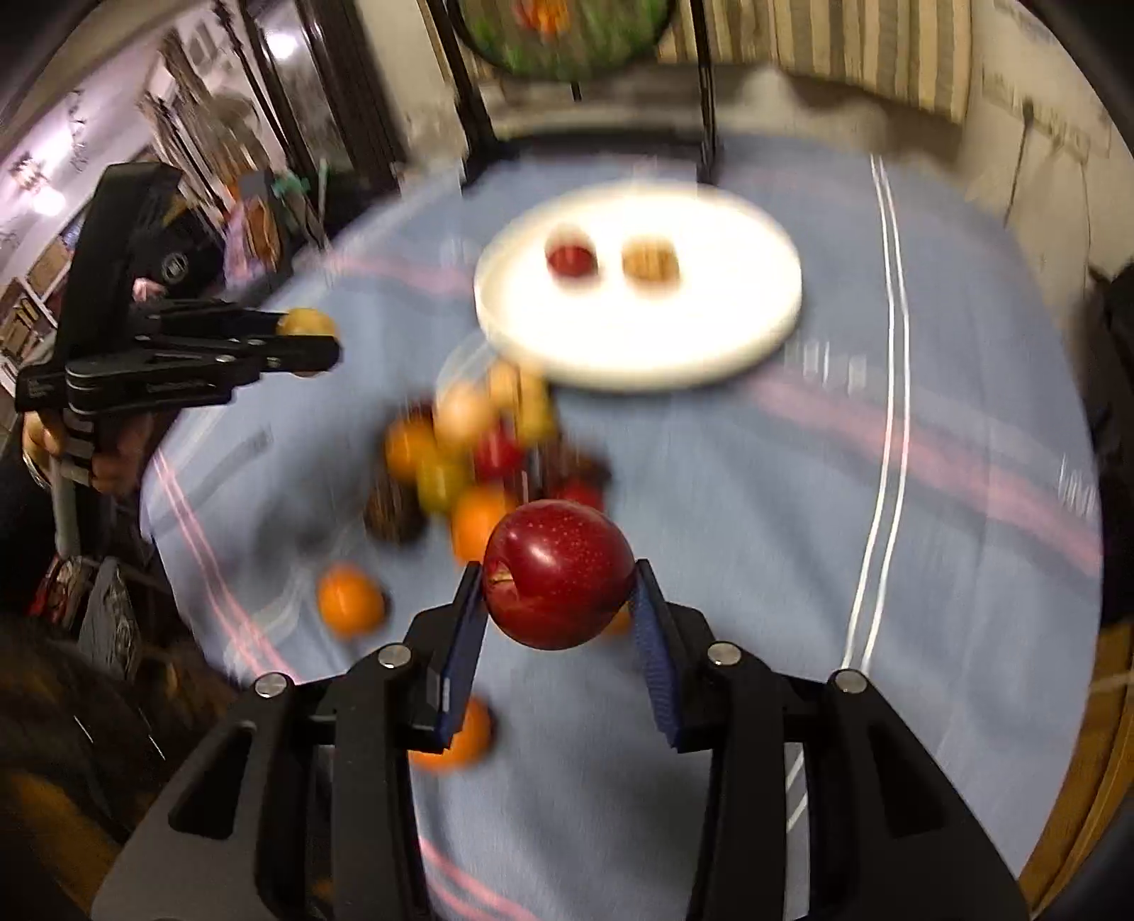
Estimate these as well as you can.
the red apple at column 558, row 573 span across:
3.7 centimeters
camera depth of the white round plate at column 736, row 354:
23.5 centimeters
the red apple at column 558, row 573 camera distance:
9.7 centimeters
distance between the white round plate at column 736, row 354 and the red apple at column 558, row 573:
19.4 centimeters
